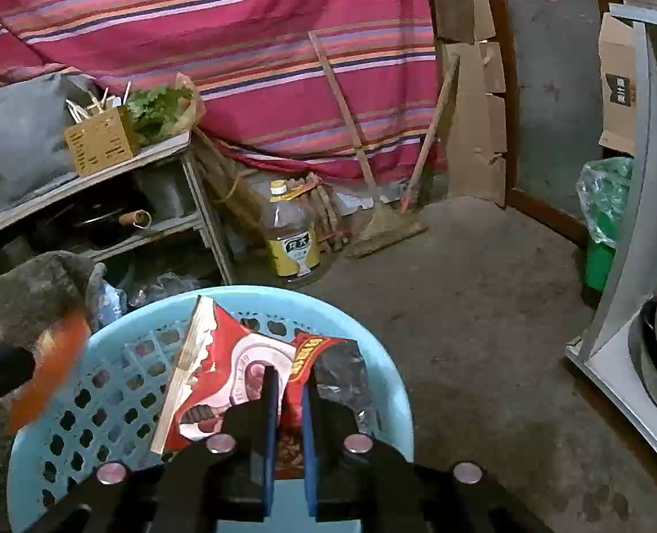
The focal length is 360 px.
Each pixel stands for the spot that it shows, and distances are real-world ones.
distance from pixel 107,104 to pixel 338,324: 80.5 cm
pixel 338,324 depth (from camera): 22.1 cm
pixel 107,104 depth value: 66.1 cm
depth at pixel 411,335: 89.6 cm
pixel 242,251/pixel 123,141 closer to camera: pixel 123,141
